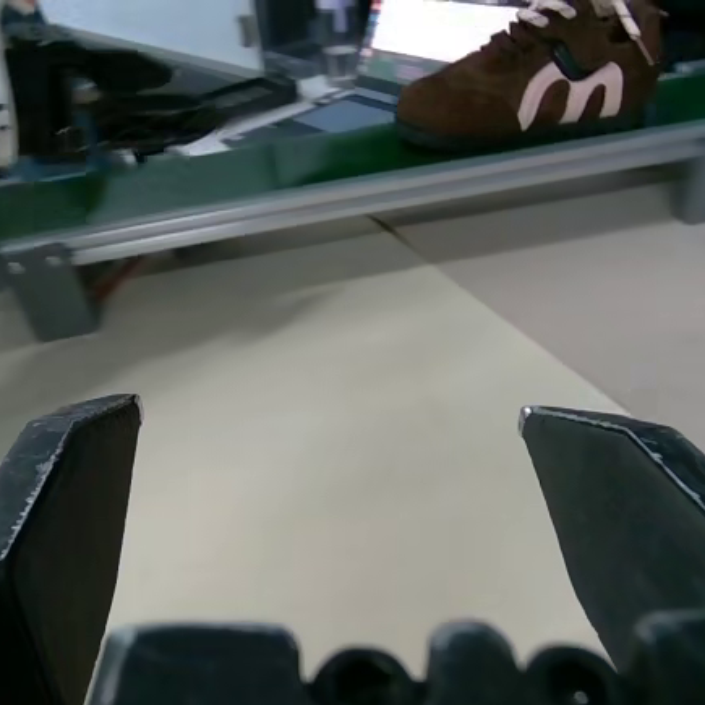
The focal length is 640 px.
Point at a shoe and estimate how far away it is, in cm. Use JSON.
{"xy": [572, 72], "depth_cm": 37.0}
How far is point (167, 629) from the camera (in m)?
0.051
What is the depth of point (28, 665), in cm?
6.2
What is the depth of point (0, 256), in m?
0.362
